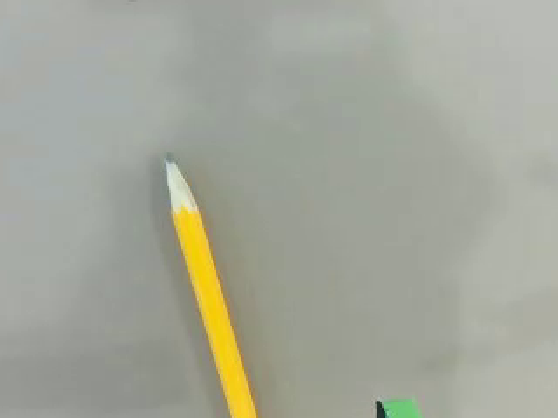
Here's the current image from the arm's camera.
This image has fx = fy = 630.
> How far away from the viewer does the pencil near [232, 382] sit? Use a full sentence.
The pencil near [232, 382] appears at a camera distance of 18.8 cm.
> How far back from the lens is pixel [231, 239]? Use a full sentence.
Measured from the camera, pixel [231, 239] is 18.6 cm away.
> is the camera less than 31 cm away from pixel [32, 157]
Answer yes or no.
yes
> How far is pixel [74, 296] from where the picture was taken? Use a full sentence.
In camera coordinates, pixel [74, 296] has a depth of 18.4 cm.
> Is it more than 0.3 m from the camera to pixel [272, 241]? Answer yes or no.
no
